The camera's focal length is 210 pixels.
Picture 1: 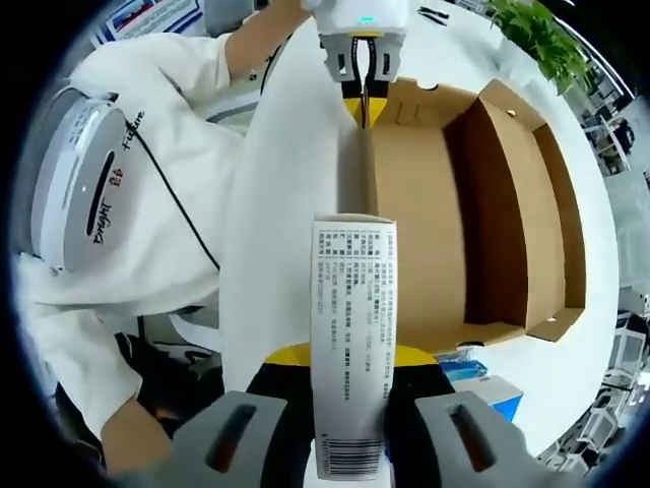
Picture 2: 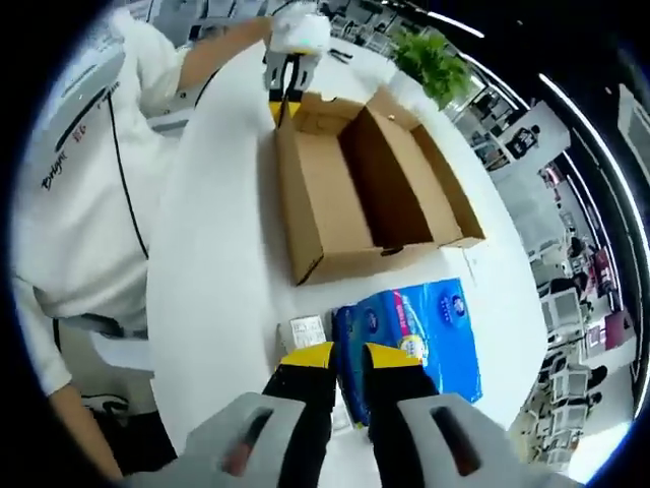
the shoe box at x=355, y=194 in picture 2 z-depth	348 mm
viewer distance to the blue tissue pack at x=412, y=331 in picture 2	145 mm
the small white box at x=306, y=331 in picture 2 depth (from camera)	174 mm
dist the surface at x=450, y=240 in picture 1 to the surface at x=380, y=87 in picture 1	199 mm
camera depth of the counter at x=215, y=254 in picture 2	218 mm
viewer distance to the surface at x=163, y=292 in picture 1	213 mm
